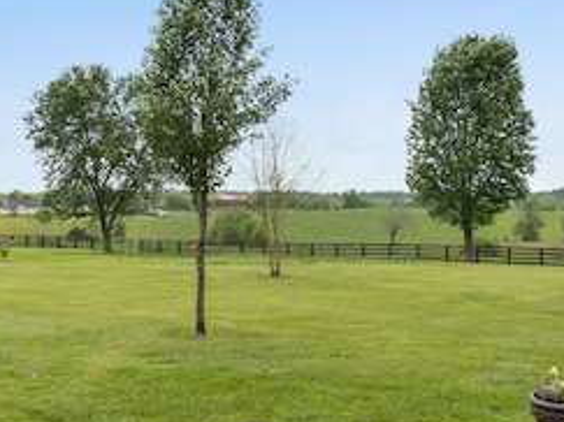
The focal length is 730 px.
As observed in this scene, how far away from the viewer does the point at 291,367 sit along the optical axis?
11.1 meters

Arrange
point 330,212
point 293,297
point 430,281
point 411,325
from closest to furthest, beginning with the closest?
point 411,325 < point 293,297 < point 430,281 < point 330,212

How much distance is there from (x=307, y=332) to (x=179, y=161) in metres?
4.39

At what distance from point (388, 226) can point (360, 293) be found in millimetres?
30676

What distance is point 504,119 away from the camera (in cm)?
3784

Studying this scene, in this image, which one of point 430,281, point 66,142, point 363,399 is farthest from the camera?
point 66,142

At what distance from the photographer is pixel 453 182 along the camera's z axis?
3799 centimetres

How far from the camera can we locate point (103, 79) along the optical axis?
5139 centimetres

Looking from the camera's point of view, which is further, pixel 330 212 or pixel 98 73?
pixel 330 212

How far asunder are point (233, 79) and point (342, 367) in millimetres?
5215

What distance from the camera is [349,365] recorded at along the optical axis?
11.2m

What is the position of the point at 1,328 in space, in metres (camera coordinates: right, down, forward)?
(-5.61, 2.37, 15.44)

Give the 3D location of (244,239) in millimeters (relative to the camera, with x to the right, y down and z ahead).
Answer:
(-2378, 1966, 50455)

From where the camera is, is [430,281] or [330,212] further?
[330,212]

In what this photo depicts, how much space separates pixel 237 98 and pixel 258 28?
140cm

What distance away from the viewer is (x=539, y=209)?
62.7 m

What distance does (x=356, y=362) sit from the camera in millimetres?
11404

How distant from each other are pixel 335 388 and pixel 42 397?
3705mm

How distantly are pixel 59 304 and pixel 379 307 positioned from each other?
8259 millimetres

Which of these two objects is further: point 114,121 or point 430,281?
point 114,121

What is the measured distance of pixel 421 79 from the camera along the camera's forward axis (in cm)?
4048

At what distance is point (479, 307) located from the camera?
18.6 metres

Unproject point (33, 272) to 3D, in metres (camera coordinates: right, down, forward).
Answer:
(-9.72, 2.43, 30.11)
